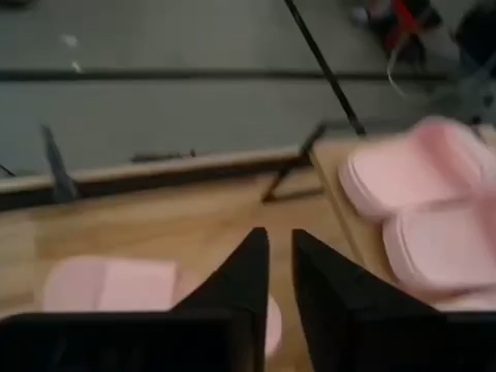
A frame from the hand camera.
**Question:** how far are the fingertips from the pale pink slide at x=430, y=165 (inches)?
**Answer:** 13.6 inches

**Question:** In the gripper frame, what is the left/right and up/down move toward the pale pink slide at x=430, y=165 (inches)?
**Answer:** right by 7.8 inches / down by 2.0 inches

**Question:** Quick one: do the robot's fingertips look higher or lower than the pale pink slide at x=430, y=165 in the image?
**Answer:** lower

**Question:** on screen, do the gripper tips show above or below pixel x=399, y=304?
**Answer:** above

